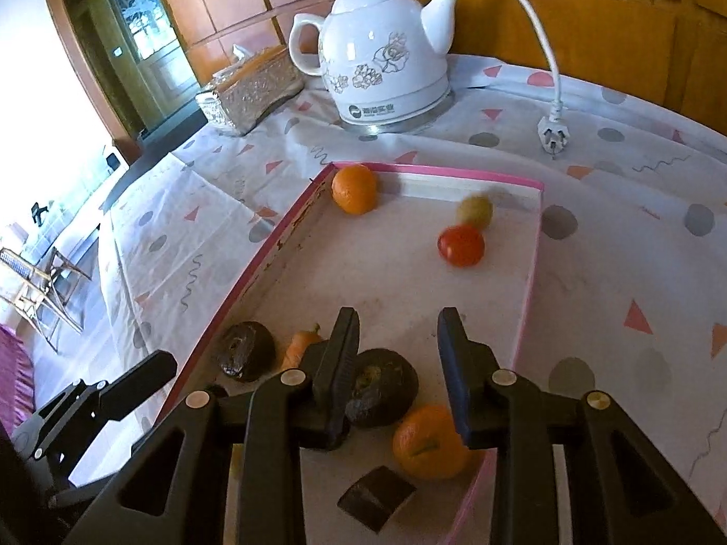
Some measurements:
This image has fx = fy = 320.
> Next: the yellowish fruit near 475,208 or the orange fruit near 429,449, which is closer to the camera?
The orange fruit.
> What's the minimum gripper opening that fits around the red tomato?
About 3.0 centimetres.
> How far from the camera would you say the red tomato is?
About 20.4 centimetres.
